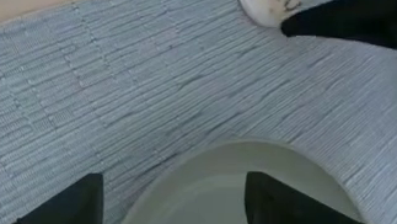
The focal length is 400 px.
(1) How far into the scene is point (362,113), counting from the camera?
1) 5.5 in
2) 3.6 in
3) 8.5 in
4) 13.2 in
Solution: 4) 13.2 in
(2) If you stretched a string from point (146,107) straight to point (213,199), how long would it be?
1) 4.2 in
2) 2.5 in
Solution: 2) 2.5 in
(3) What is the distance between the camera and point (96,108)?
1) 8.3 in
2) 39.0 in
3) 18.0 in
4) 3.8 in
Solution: 1) 8.3 in
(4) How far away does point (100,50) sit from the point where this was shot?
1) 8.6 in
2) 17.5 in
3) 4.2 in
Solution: 1) 8.6 in
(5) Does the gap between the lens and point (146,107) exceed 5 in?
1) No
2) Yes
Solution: 2) Yes
